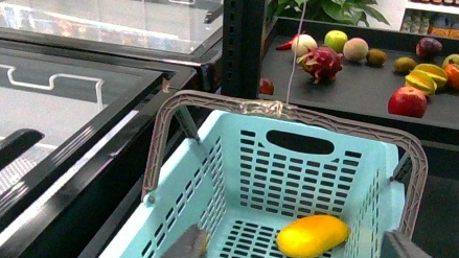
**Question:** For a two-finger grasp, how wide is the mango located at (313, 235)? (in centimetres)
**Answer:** Approximately 6.5 cm.

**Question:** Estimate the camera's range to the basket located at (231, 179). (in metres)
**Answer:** Maybe 0.719 m.

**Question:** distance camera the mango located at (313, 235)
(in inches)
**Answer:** Somewhere near 25.5 in.

